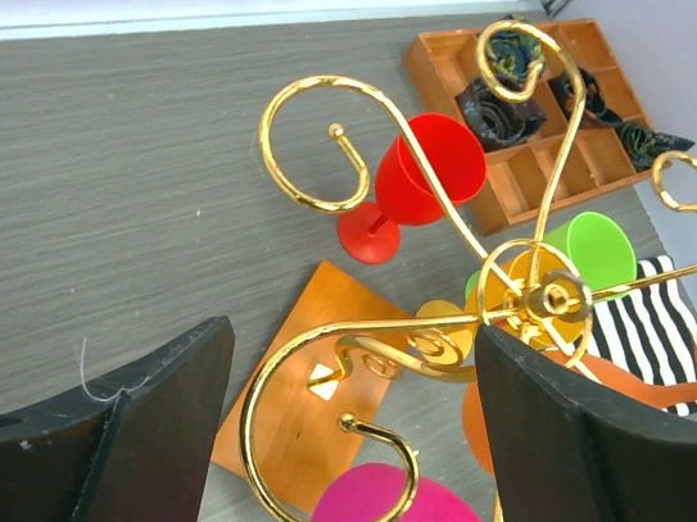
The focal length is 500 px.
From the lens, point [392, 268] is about 56 cm away.
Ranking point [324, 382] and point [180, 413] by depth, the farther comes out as point [324, 382].
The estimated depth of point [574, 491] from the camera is 8 cm.
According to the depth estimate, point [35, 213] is 44 cm from the camera.
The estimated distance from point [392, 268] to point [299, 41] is 30 cm.
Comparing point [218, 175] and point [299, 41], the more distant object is point [299, 41].
